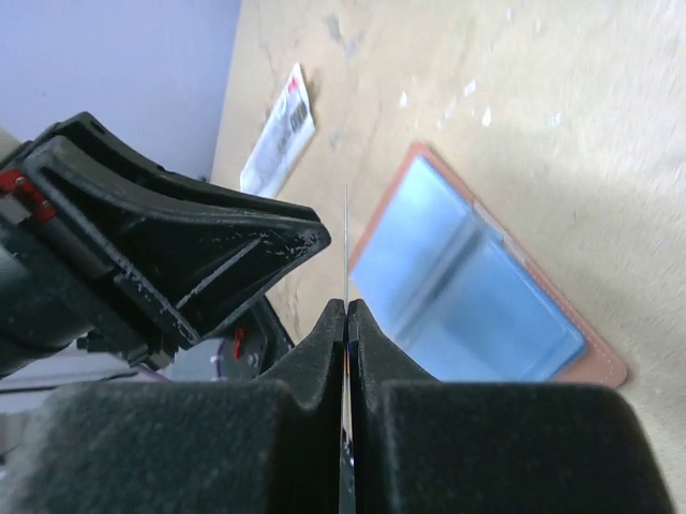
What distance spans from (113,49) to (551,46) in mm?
562

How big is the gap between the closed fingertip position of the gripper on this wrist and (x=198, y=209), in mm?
81

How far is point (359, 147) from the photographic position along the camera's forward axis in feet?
0.99

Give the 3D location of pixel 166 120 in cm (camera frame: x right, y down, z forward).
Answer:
(-26.7, -20.7, 60.8)

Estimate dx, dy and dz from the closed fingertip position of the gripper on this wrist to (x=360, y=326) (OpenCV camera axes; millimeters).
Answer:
(4, 1, -36)

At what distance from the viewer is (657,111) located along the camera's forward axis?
145 millimetres

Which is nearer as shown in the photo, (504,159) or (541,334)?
(541,334)

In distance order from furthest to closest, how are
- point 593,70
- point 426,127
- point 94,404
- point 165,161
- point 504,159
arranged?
1. point 165,161
2. point 426,127
3. point 504,159
4. point 593,70
5. point 94,404

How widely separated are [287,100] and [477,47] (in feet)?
0.74

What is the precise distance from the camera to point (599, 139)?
0.16 m

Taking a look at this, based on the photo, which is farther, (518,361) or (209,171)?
(209,171)

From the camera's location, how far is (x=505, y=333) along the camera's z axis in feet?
0.62

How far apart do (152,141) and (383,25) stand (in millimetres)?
457

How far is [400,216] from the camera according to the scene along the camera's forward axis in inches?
10.16

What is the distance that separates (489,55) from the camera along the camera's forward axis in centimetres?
20.8

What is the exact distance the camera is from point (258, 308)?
1.444ft

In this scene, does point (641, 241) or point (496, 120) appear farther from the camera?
point (496, 120)

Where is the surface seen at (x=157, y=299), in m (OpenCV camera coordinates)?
(-0.083, 0.016, 0.179)

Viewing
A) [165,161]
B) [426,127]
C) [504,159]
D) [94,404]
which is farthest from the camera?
[165,161]

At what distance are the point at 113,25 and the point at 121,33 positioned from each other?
1.2cm

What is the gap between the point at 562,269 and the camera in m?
0.17

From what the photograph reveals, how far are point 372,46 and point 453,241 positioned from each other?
163 millimetres

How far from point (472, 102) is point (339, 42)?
0.535ft

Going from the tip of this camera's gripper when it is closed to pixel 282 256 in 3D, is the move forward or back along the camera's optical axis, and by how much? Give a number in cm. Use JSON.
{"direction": "forward", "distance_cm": 5.8}

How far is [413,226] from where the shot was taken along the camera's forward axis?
0.810ft

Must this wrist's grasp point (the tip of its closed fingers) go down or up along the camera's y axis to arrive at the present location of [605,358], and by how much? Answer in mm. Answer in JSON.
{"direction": "down", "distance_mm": 20}

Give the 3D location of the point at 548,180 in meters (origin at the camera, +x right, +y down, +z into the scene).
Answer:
(0.085, -0.035, 0.179)
